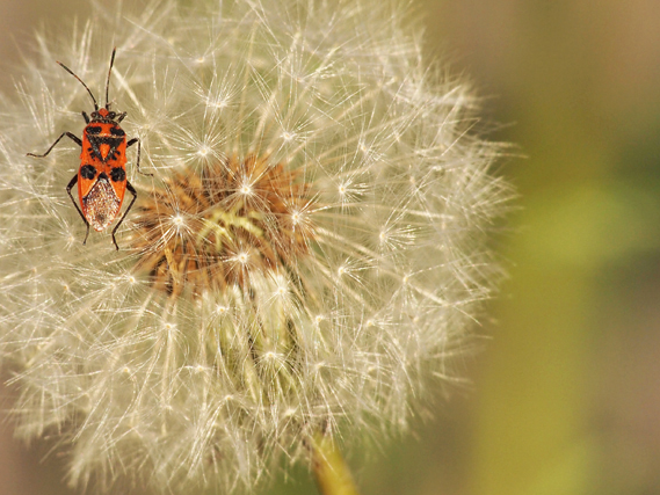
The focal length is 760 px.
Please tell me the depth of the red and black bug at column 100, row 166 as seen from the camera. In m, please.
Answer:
0.054 m
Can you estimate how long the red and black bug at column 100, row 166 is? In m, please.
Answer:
0.014 m
